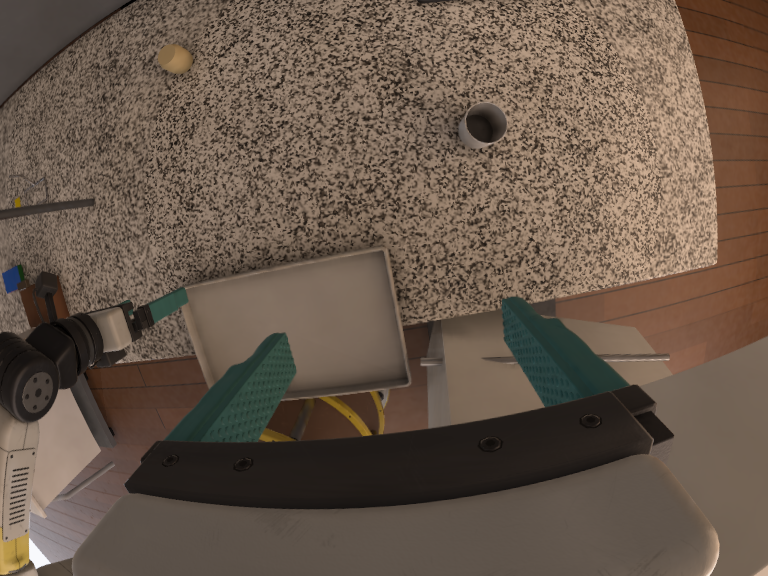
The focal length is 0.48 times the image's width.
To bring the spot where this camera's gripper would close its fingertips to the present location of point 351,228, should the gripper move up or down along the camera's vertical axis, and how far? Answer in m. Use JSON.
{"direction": "up", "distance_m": 0.134}

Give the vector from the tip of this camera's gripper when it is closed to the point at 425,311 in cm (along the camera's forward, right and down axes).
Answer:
(51.2, 7.4, 1.9)

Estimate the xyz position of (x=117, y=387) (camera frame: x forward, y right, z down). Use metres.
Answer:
(1.737, -1.596, 0.596)

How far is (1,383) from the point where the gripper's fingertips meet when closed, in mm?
363

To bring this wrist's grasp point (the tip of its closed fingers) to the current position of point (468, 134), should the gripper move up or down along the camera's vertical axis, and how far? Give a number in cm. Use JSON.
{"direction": "up", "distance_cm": 26.6}

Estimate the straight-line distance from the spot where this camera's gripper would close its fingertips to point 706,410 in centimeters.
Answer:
28.5

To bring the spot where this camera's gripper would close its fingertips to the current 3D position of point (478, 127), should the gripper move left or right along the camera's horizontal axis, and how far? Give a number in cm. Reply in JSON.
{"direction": "right", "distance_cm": 16.2}

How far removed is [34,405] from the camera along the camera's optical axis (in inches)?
8.88

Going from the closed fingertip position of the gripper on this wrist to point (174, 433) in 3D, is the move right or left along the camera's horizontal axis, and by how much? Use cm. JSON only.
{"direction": "left", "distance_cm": 7.4}

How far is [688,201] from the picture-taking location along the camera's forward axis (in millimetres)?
602

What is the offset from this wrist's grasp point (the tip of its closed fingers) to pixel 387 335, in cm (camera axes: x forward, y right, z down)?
(52.2, 0.1, 6.7)

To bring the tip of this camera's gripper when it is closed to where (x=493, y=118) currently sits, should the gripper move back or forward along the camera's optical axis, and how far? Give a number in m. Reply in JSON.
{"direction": "forward", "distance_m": 0.379}

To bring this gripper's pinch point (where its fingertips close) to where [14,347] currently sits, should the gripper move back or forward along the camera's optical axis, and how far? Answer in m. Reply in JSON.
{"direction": "forward", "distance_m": 0.036}

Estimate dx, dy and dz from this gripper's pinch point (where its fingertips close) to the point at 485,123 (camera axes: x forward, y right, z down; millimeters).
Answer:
(408, 175, -319)

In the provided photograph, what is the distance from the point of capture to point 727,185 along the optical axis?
4.135 ft

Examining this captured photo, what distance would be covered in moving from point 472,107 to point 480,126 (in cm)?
8.0

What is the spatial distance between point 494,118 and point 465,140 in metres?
0.07

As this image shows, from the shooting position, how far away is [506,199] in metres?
0.63

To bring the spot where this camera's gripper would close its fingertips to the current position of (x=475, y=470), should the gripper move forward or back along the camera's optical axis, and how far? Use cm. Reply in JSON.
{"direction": "back", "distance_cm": 12.7}

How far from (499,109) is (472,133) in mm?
89
